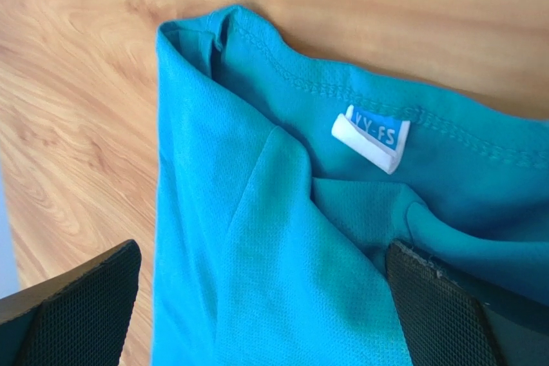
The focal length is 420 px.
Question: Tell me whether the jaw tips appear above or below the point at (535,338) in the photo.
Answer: above

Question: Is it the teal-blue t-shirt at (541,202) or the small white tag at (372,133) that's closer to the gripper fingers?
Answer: the small white tag

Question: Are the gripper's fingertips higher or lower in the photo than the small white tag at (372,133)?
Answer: lower

